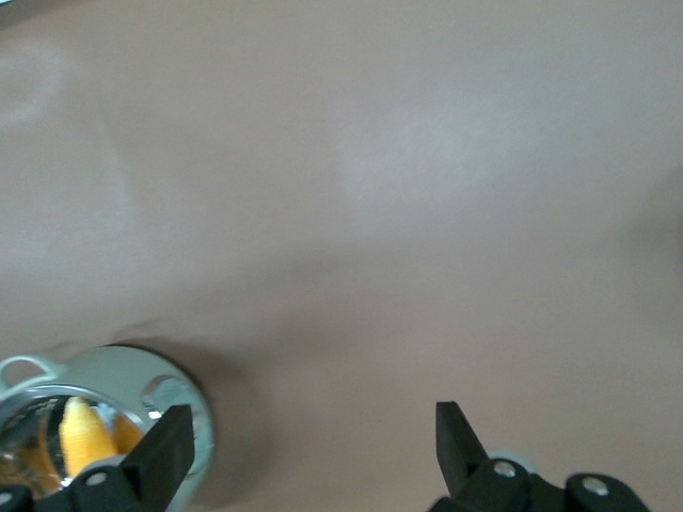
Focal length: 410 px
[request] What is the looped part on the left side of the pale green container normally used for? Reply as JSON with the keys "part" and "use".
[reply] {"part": "handle", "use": "holding and lifting the container"}
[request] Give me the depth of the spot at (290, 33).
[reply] about 19.7 inches
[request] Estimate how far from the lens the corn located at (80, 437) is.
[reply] about 18.0 inches
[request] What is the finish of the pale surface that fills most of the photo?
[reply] Smooth, with soft glossy reflections
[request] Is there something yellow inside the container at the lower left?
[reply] Yes, a yellow tapered item is inside it.
